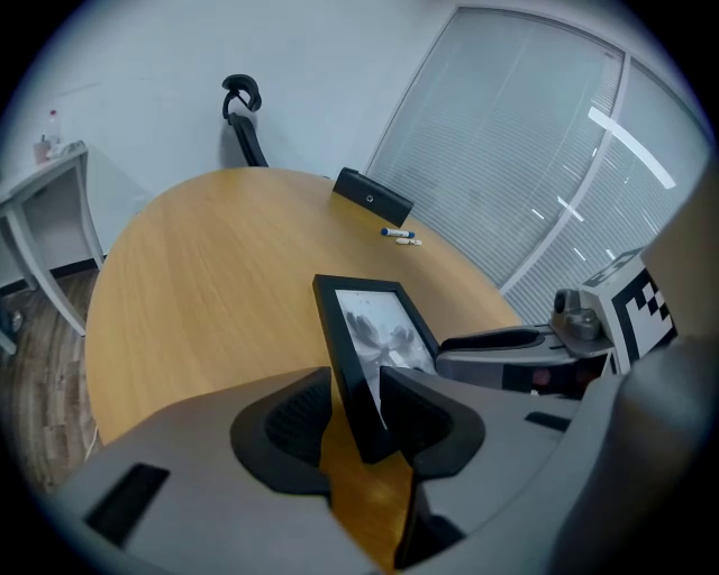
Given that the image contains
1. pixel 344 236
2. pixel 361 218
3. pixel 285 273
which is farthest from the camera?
pixel 361 218

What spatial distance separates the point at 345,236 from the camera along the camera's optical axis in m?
0.29

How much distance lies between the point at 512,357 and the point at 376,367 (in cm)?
9.6

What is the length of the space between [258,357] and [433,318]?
212 mm

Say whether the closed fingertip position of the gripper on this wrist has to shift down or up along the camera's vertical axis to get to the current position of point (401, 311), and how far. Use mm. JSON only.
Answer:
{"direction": "up", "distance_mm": 25}

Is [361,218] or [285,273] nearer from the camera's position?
[285,273]

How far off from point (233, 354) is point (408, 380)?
0.11m

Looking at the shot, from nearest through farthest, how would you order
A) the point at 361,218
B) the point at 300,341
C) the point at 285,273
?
the point at 300,341
the point at 285,273
the point at 361,218

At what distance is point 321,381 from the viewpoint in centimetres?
8.5

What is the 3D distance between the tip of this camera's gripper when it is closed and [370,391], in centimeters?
2.1

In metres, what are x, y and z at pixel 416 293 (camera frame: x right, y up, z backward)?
(0.086, -0.012, -0.256)

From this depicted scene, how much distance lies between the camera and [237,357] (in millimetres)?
94

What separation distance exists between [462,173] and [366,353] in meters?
1.08

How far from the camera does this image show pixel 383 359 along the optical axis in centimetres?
12.6

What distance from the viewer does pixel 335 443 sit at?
3.68 inches

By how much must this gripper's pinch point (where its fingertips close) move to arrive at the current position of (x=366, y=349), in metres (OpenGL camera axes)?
(-0.003, 0.004, -0.016)

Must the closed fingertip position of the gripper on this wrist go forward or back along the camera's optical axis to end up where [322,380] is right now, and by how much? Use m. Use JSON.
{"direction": "back", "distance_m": 0.023}

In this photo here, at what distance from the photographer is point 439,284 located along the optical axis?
1.080 ft

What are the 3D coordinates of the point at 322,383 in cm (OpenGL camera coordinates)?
(-2.1, -5.5, -8.6)

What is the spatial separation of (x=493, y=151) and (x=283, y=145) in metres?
1.29

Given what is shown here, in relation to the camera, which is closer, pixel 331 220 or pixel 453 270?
pixel 331 220

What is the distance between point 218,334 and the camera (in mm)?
98

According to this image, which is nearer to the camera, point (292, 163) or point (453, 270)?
point (453, 270)

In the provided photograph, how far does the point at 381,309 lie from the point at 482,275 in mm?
724

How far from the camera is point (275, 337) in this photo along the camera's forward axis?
0.12 meters

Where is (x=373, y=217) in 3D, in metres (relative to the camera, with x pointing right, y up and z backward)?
(0.037, 0.203, -0.478)

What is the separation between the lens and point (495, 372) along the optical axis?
0.09 meters
